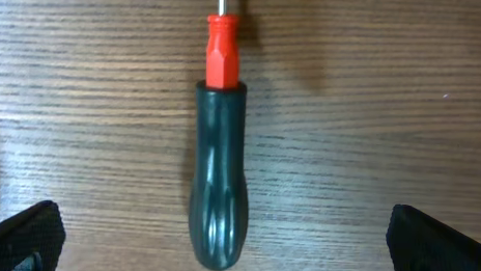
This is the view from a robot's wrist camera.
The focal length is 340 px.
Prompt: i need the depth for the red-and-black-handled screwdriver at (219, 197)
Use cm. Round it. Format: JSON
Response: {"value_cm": 12}

